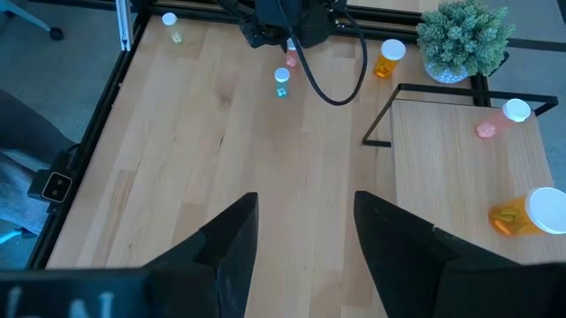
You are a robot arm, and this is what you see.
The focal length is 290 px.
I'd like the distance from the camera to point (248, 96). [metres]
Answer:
0.573 m
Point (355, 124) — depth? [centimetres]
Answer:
54.8 cm
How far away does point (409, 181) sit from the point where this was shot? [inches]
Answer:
13.9 in
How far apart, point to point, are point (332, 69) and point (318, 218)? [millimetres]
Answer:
315 mm
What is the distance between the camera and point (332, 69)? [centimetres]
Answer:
59.8 cm
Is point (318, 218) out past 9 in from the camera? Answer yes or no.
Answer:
yes
